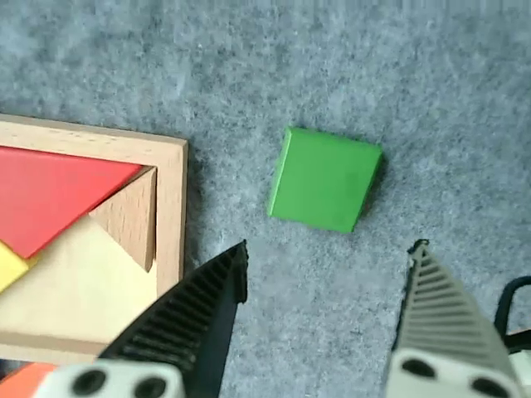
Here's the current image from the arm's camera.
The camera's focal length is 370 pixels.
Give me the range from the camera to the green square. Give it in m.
In camera coordinates, the green square has a depth of 0.137 m.

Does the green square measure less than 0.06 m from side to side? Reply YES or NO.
YES

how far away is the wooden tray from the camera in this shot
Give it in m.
Along the camera's viewing axis, the wooden tray is 0.145 m out.

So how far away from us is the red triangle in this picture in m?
The distance from the camera to the red triangle is 0.142 m.

